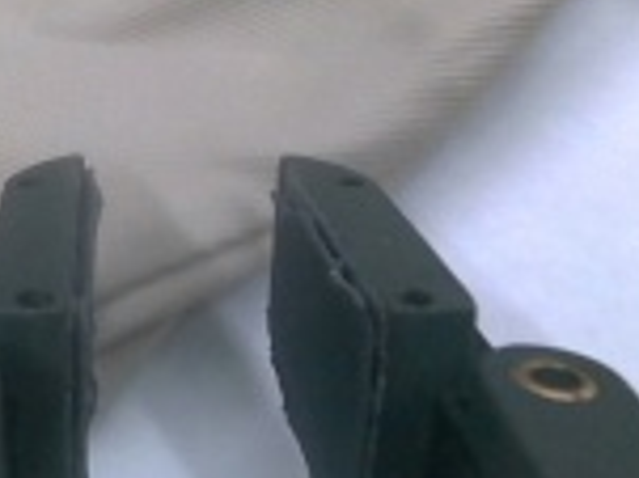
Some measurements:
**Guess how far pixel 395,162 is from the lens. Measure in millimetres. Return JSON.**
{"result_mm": 124}

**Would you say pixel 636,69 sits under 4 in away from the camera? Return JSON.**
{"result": false}

